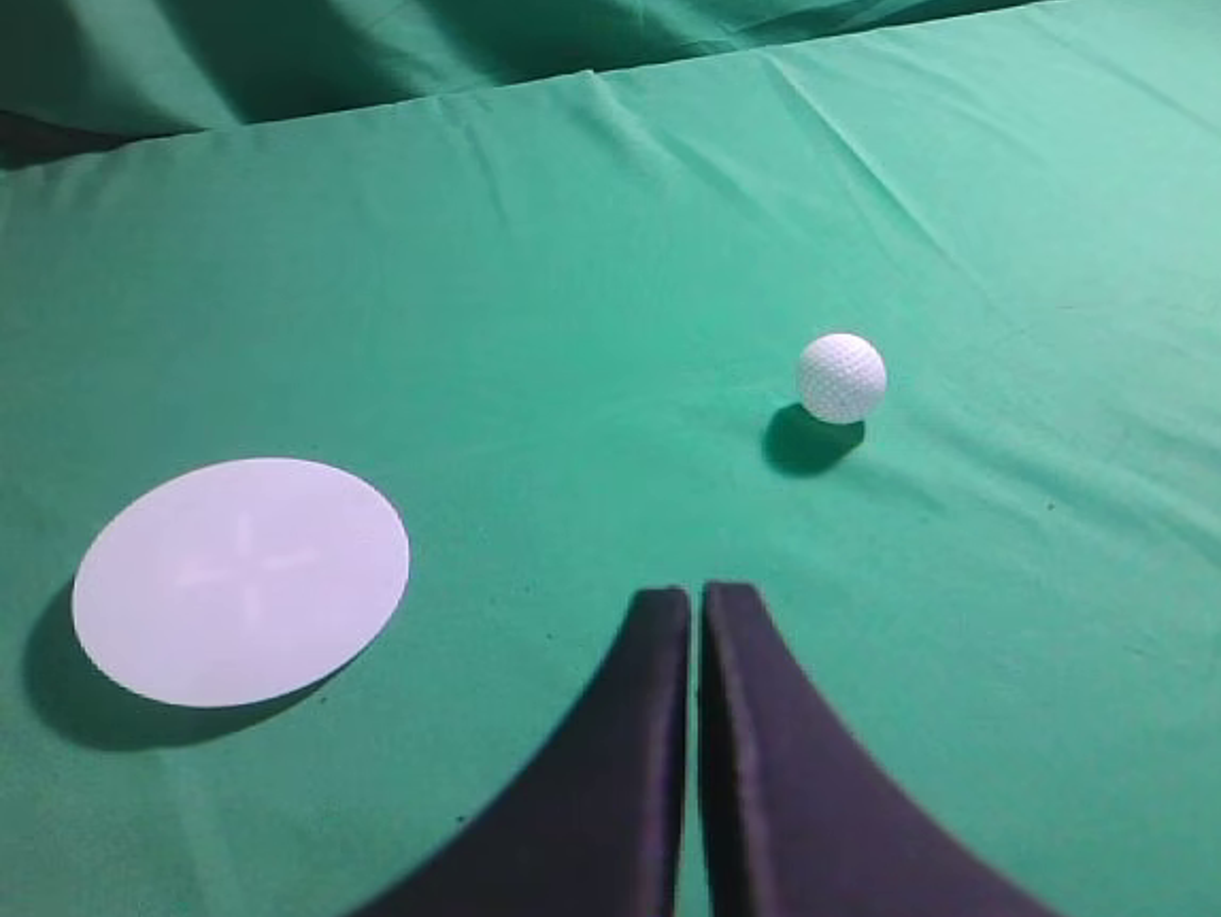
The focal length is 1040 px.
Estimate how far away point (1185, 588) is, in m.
0.40
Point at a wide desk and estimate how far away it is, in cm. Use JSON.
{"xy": [1105, 618], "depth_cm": 38.8}
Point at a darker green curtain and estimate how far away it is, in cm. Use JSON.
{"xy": [426, 3], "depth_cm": 71.8}
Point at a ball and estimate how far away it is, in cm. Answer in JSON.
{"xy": [841, 375], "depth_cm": 44.1}
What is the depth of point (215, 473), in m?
0.44
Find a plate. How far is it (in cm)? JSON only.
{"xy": [243, 577], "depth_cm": 40.1}
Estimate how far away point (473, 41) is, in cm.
74.4
